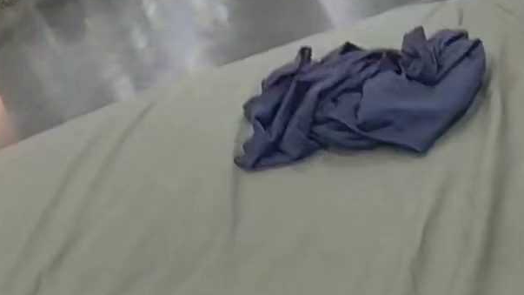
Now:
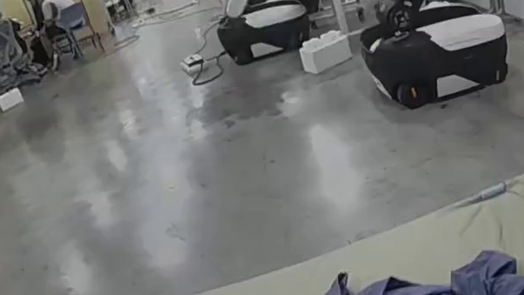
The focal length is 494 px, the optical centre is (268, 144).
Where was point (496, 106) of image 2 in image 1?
out of view
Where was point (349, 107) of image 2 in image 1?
out of view
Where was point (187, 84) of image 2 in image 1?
out of view
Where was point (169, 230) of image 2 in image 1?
[178, 75]
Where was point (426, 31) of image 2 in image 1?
out of view
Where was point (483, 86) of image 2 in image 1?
out of view
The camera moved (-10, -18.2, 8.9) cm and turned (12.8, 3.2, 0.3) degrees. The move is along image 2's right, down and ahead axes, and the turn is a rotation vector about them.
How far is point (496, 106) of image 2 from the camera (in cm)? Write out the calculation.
In image 1: out of view, so can't triangulate
Depth by eye ≈ 211.5 cm
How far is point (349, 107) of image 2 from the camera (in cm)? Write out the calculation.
In image 1: out of view, so can't triangulate
Depth by eye ≈ 257.3 cm
